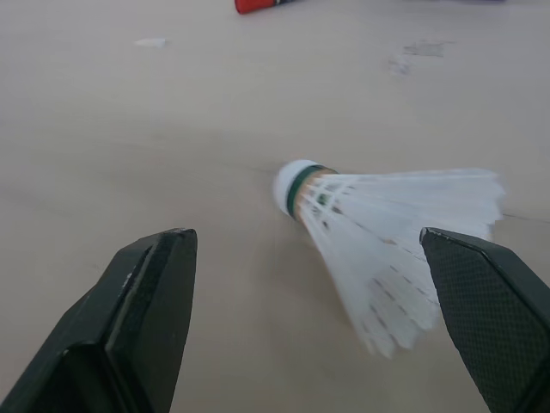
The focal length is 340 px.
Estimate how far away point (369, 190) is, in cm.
12.3
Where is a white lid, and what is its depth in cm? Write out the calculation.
Pixel: (287, 174)
Endpoints: (277, 203), (303, 159)
Size in the image = sqrt((303 - 277)**2 + (203 - 159)**2) = 51 px
Physical size ~ 2.2 cm
Depth = focal length * physical size / size in the image = 340 * 2.2 / 51 = 14.7 cm
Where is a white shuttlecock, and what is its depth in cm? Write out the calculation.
Pixel: (363, 221)
Endpoints: (380, 352), (389, 174)
Size in the image = sqrt((389 - 380)**2 + (352 - 174)**2) = 178 px
Physical size ~ 6.4 cm
Depth = focal length * physical size / size in the image = 340 * 6.4 / 178 = 12.2 cm
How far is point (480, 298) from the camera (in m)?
0.072
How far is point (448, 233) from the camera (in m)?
0.090
